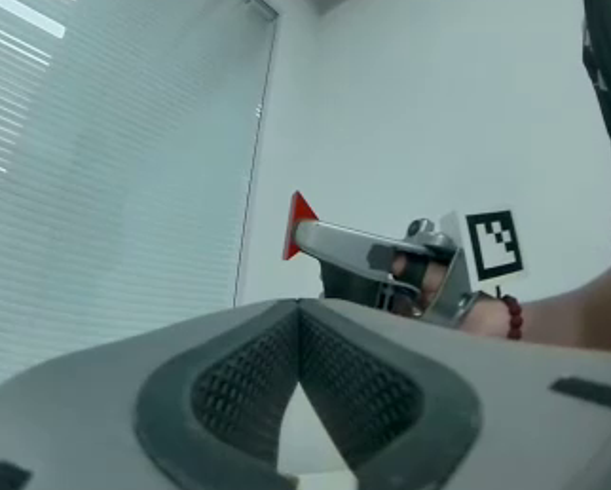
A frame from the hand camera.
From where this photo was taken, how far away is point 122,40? 58.5 cm
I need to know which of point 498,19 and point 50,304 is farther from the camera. point 498,19
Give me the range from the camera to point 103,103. 58.2 cm
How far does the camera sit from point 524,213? 68.8 cm
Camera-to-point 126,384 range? 6.4 cm
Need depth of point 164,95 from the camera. 71.1 cm
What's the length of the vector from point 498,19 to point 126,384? 128.1 cm
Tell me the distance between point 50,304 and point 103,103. 51.9 cm
